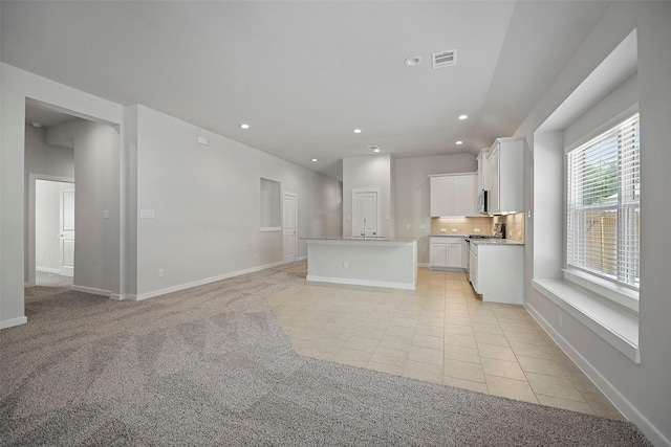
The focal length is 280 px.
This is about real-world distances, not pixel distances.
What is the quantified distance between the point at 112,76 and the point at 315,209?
700 centimetres

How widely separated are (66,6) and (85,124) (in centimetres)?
335

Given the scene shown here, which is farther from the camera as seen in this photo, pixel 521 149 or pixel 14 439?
pixel 521 149

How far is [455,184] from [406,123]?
113 inches

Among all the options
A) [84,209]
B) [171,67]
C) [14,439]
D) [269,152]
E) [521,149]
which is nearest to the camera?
[14,439]

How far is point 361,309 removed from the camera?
3926 millimetres

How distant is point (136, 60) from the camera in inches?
121

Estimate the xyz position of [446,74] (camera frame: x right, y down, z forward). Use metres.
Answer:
(1.32, -1.77, 3.35)

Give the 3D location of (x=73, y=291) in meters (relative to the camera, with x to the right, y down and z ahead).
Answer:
(-4.55, 1.19, 4.89)

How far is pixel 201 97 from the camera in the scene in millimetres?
4008

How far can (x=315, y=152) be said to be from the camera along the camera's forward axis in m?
7.21

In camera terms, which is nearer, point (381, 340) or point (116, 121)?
point (381, 340)

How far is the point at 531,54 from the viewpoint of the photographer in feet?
9.00

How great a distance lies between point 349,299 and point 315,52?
3349 millimetres

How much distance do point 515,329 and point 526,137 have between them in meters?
2.62

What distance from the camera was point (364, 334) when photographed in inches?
120

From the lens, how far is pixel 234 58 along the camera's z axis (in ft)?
9.88

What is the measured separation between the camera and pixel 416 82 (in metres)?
3.54

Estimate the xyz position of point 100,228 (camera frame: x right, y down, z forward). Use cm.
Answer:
(-391, 9, 467)

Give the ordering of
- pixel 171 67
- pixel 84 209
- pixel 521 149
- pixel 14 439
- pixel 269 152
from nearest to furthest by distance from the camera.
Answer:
1. pixel 14 439
2. pixel 171 67
3. pixel 521 149
4. pixel 84 209
5. pixel 269 152

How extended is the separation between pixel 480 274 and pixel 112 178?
600 cm

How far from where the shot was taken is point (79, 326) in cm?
326

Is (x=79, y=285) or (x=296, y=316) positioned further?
(x=79, y=285)
